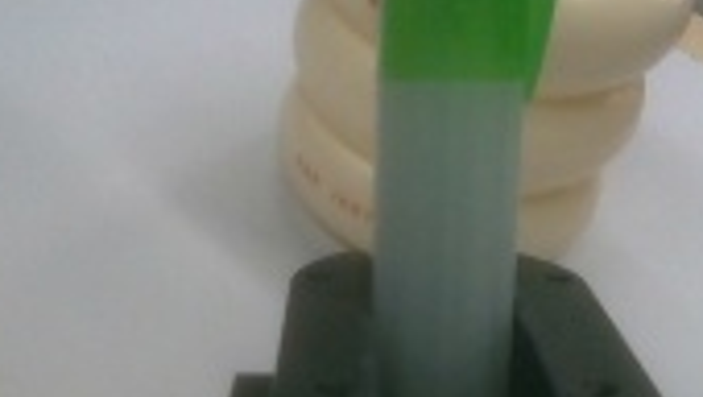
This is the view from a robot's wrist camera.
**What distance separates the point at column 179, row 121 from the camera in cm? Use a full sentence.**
The picture puts the point at column 179, row 121 at a depth of 30.0 cm.

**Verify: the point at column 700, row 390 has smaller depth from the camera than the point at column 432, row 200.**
No.

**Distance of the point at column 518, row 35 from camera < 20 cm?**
Yes.

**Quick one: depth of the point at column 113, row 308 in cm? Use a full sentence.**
The camera's distance to the point at column 113, row 308 comes out to 23.4 cm.

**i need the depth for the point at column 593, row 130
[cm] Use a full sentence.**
Looking through the camera, the point at column 593, row 130 is about 23.9 cm away.

